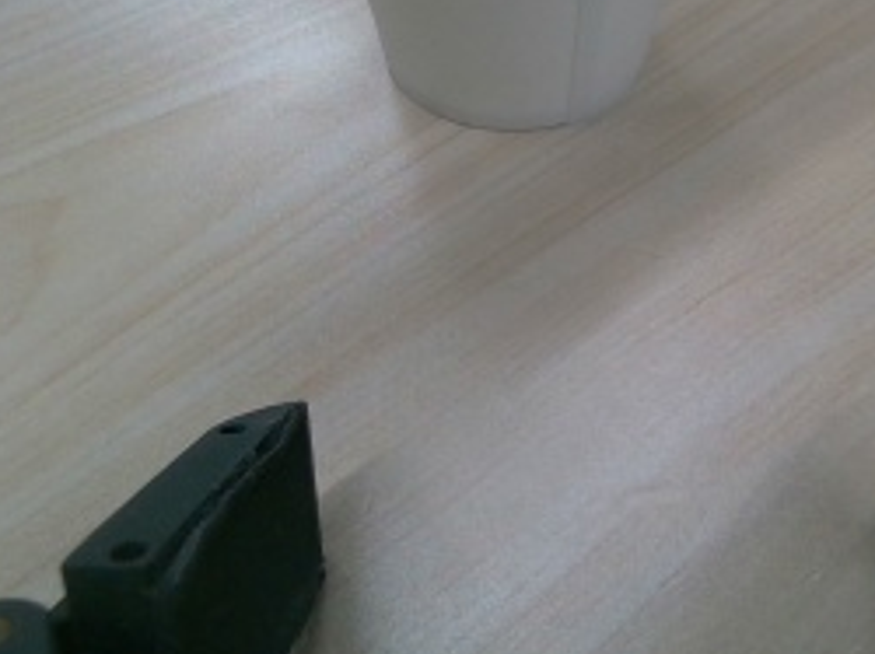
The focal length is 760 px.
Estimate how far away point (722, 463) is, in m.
0.110
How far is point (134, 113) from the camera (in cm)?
15.1
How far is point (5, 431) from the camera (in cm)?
11.7
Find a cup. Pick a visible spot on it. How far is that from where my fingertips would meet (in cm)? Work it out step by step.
Where the fingertips would meet: at (593, 449), depth ~ 11.4 cm
Cup: at (516, 54), depth ~ 13.1 cm
Forward = object depth - fingertip depth = 13.1 - 11.4 = 1.7 cm
Right of the fingertips ~ -1.2 cm
Down from the fingertips ~ -6.7 cm
Distance = sqrt(forward**2 + right**2 + down**2) = sqrt(1.7**2 + (-1.2)**2 + (-6.7)**2) = 7.0 cm
